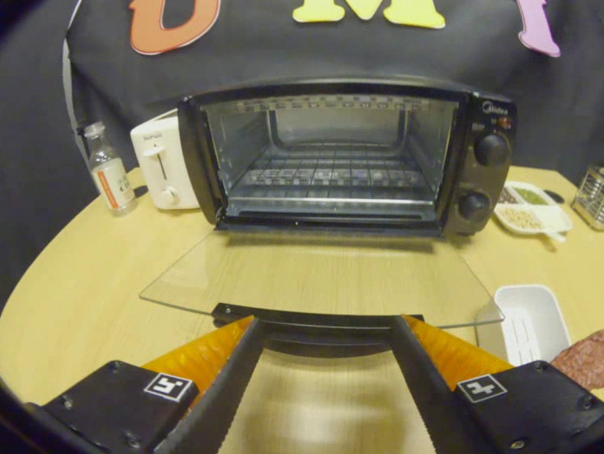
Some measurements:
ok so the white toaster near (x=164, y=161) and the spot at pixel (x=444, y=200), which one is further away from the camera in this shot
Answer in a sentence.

That would be the white toaster near (x=164, y=161).

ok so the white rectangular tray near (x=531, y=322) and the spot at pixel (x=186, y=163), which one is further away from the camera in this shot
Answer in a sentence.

That would be the spot at pixel (x=186, y=163).

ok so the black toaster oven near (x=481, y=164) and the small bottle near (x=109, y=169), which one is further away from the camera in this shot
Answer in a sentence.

That would be the small bottle.

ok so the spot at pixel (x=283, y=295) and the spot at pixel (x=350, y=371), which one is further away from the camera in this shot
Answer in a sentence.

That would be the spot at pixel (x=283, y=295).

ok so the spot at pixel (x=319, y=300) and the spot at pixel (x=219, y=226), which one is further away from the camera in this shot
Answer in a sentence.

That would be the spot at pixel (x=219, y=226).

